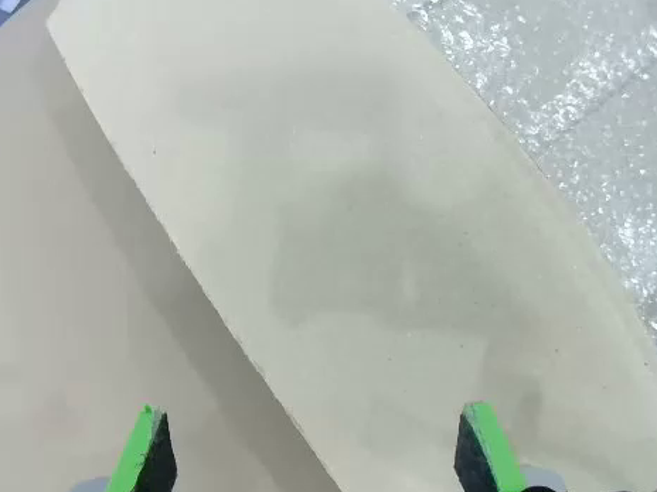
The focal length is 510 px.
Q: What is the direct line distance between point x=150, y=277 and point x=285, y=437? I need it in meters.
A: Close to 0.105 meters.
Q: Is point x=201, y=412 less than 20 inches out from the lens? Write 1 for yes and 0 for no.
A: 1
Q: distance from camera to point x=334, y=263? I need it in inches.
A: 6.7 inches.
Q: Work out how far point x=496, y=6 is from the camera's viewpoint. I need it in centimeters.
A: Looks like 24.7 centimeters.
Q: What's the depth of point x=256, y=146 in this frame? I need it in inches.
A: Roughly 7.1 inches.
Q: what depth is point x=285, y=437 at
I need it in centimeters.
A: Point x=285, y=437 sits about 23.4 centimeters away.
